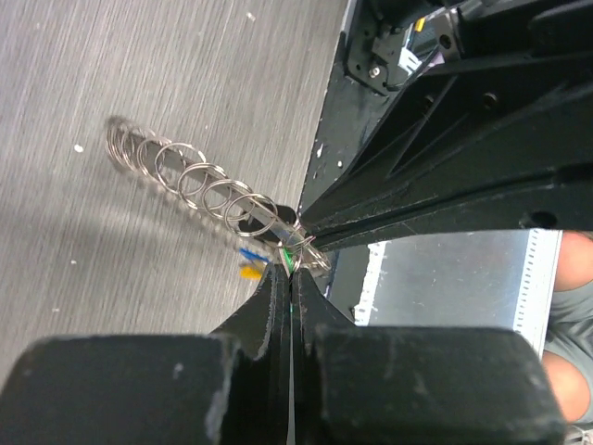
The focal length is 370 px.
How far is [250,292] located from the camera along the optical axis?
1.097ft

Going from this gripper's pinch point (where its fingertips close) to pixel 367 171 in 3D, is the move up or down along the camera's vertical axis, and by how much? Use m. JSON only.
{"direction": "up", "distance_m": 0.039}

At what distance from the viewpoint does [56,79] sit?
246mm

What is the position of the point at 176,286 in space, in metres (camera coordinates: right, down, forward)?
(-0.099, 0.050, 0.297)

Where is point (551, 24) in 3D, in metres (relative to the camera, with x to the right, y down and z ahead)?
(0.070, -0.055, 0.099)

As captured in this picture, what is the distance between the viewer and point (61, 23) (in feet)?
0.808

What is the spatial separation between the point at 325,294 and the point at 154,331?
0.559 feet

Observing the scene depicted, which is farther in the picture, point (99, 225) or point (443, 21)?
point (99, 225)

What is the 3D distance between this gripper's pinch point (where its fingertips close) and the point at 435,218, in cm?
6.0

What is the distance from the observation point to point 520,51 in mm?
123

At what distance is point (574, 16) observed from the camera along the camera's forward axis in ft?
0.313

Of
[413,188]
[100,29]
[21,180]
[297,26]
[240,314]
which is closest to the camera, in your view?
[240,314]

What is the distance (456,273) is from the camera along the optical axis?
1.652 ft

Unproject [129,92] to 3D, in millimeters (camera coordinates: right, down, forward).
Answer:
(-126, -99, 271)

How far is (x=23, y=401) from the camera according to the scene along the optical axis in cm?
3.0

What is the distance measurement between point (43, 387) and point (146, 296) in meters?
0.275

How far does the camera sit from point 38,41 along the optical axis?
0.240m

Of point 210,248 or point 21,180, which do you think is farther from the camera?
point 210,248

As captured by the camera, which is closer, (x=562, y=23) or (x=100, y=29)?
(x=562, y=23)

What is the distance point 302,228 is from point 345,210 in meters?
0.025

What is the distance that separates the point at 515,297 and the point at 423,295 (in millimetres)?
241

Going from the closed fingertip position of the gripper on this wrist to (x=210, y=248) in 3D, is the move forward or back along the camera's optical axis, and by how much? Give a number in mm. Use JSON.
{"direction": "forward", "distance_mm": 162}

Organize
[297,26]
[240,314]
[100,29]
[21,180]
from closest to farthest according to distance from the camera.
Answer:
[240,314]
[21,180]
[100,29]
[297,26]

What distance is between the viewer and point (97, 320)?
0.875 feet

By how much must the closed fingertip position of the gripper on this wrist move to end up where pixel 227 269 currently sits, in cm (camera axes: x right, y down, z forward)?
(-5.8, 2.1, 17.1)

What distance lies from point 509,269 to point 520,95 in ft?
1.827

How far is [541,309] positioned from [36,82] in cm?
78.0
